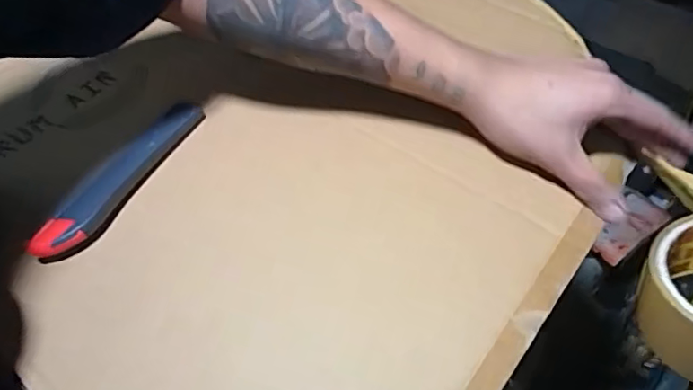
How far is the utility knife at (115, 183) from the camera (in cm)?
39.8
